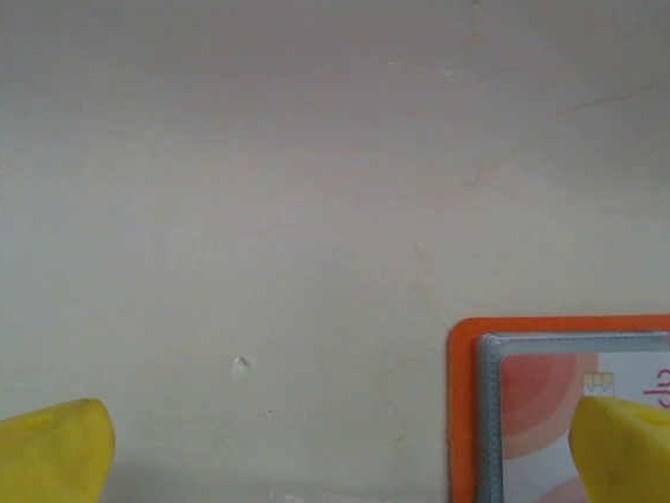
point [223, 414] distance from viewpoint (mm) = 128
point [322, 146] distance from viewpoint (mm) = 135
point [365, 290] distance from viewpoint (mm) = 133
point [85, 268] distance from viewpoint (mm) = 129
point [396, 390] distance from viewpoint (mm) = 132
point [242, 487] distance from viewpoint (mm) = 127
